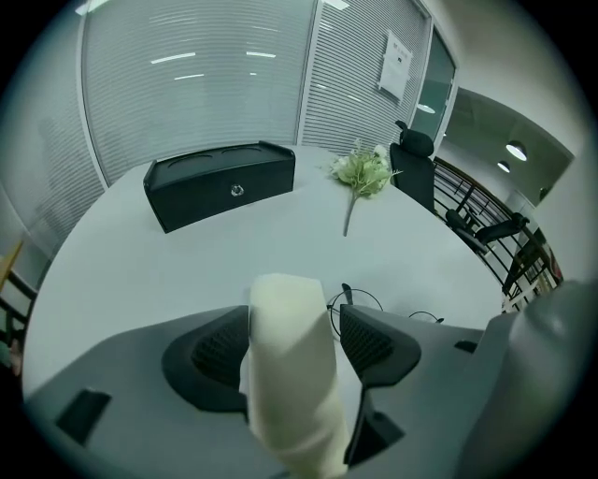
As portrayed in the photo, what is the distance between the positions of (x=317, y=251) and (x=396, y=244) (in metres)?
0.145

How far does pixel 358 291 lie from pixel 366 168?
0.295 m

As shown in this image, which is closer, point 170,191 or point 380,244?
point 170,191

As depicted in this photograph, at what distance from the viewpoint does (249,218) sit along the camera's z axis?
21.3 cm

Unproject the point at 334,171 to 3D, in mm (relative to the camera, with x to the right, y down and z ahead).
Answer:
(99, -182, 362)

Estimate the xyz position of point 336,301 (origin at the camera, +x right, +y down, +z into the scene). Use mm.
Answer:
(40, 66, 136)

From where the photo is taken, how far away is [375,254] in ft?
0.626

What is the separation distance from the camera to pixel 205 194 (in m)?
0.178

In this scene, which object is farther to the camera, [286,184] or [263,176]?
[286,184]

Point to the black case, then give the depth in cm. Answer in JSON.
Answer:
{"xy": [220, 182], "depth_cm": 18.4}

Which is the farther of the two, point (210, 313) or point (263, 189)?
point (263, 189)

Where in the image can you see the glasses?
(360, 300)

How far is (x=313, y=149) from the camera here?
0.688m

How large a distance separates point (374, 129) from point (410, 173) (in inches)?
22.49

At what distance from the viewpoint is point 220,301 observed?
122mm

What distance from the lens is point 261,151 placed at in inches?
10.65

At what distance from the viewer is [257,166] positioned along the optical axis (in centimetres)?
20.8

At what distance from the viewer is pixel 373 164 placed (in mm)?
323

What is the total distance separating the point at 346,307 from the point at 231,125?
2.737 feet

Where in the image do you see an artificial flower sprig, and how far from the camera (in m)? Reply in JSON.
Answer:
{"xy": [360, 177], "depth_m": 0.311}
